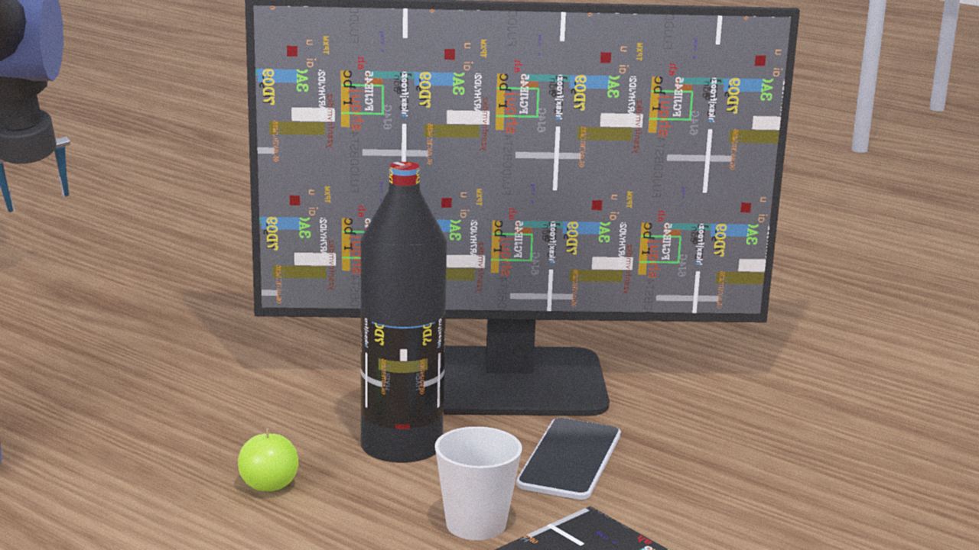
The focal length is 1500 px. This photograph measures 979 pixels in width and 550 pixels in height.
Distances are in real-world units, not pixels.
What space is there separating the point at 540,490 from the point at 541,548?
0.531 ft

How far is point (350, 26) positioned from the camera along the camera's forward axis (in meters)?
1.589

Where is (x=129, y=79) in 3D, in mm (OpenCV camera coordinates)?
(-724, -393, 3016)

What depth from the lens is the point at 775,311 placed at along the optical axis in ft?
6.510

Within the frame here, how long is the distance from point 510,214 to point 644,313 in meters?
0.198

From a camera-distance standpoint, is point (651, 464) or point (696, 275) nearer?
point (651, 464)

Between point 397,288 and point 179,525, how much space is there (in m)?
0.312

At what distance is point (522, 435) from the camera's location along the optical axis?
1.632 m

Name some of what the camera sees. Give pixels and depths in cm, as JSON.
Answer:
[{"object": "phone", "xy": [569, 458], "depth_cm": 156.9}, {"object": "bottle", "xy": [402, 324], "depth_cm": 150.9}]

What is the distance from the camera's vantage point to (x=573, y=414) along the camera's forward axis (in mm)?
1678

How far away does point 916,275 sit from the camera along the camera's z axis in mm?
2124

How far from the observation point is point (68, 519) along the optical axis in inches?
56.77

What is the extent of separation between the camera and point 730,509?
1.499 meters

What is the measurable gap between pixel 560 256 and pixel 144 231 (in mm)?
773

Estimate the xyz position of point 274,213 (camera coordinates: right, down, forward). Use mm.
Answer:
(-239, -68, 1662)

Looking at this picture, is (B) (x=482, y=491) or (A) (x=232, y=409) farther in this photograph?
(A) (x=232, y=409)

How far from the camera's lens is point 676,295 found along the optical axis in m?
1.717

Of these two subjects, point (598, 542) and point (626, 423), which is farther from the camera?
point (626, 423)
